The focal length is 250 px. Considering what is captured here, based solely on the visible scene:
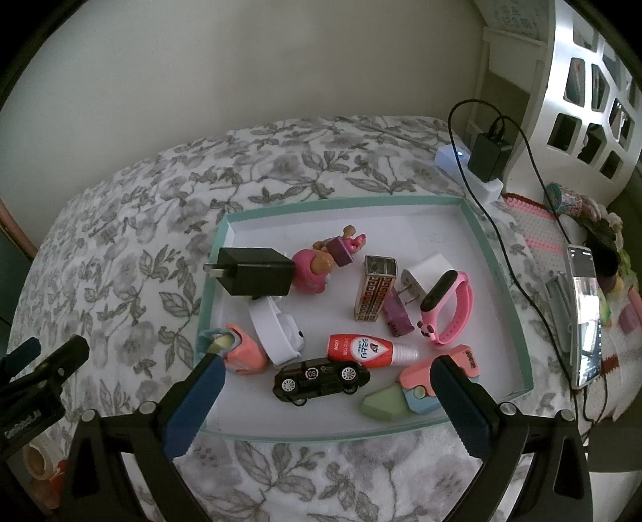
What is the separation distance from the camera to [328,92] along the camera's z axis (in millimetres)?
426

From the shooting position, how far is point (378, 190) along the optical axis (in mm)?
309

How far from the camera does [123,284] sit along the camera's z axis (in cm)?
26.8

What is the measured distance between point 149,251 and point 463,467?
0.45 metres

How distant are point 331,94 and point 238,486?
2.171 feet

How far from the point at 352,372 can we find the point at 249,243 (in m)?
0.19

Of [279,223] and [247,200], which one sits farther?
[247,200]

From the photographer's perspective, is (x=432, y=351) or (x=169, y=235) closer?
(x=432, y=351)

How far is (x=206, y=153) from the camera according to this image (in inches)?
16.15

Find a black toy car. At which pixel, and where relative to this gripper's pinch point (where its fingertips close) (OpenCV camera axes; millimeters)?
[322, 376], offset (-4, 31, 40)

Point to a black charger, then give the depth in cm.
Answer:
(256, 270), 17.1 cm

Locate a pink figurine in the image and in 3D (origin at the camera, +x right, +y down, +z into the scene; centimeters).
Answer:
(313,268), at (-1.0, -1.2, 20.8)

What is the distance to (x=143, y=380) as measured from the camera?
20.1 cm

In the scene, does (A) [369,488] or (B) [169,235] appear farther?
(B) [169,235]

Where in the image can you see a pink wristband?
(448, 307)

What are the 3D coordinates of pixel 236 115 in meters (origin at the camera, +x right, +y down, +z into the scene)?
(-0.208, -0.391, 0.452)

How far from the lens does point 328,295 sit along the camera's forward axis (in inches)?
9.27

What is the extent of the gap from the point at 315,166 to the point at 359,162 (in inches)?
2.62

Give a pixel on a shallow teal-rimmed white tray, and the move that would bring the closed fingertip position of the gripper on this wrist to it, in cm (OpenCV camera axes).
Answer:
[498,281], offset (17.5, -3.8, 7.9)

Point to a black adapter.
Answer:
(489, 157)

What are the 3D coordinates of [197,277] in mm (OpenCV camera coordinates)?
(-150, -6, 262)

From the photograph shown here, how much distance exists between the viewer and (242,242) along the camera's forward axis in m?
0.28

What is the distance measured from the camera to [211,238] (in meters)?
0.29
